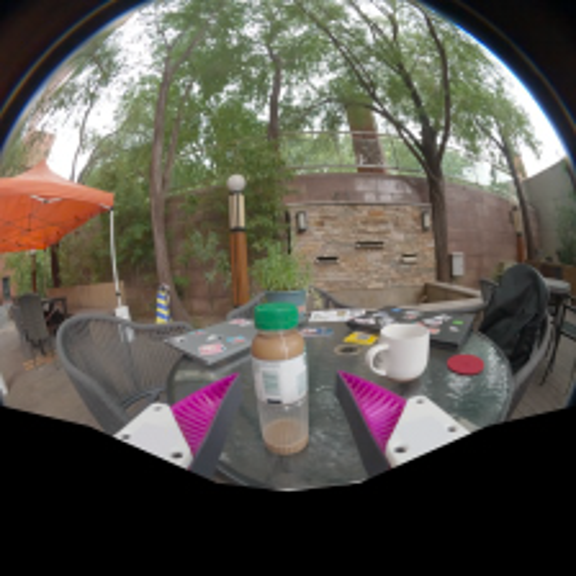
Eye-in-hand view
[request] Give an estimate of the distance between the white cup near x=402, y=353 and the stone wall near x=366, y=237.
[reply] 3.6 m
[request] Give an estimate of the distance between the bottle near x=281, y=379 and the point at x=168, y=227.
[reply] 3.8 m
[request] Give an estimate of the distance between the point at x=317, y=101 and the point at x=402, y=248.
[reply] 3.3 m
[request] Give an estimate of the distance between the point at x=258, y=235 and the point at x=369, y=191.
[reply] 2.1 m
